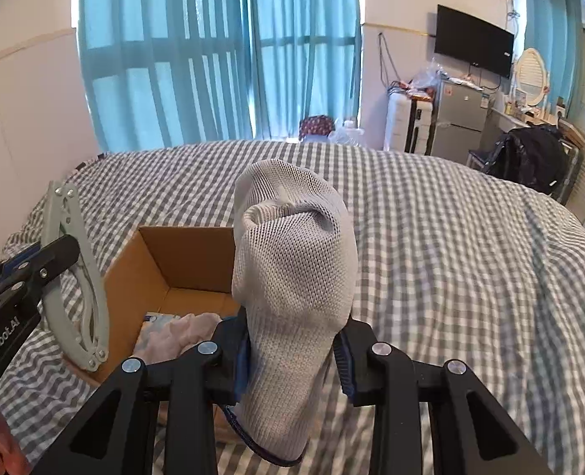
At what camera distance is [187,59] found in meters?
1.037

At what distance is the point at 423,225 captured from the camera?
0.353 metres

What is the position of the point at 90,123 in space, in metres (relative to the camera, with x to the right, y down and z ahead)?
(-0.668, -0.373, 0.592)

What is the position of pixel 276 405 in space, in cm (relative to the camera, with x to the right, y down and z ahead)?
(-0.6, 6.5, 8.5)

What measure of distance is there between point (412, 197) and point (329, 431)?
0.362 metres

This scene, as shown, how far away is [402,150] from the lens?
1.615m

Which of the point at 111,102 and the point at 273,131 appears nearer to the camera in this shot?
the point at 111,102

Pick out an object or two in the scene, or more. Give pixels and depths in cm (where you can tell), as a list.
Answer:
- white mesh sock (294,262)
- box (177,262): 29.2 cm

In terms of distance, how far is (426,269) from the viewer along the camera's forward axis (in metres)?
0.295

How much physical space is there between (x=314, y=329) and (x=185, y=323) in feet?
0.615

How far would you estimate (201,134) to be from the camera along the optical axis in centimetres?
136.5

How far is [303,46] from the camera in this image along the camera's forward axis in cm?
169.0

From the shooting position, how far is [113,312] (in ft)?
0.706

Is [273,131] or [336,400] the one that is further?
[273,131]

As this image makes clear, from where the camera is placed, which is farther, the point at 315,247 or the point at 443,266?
the point at 443,266

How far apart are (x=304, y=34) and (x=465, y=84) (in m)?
1.307

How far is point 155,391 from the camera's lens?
60 millimetres

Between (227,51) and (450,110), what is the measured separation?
159.5 cm
